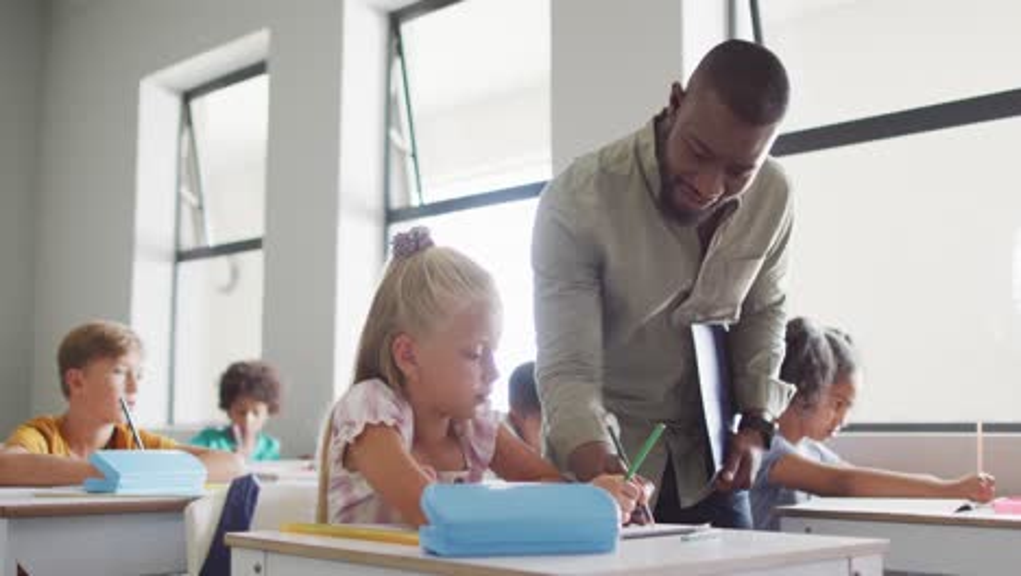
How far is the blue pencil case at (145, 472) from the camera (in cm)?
225.0
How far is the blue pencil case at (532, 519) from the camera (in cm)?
103.6
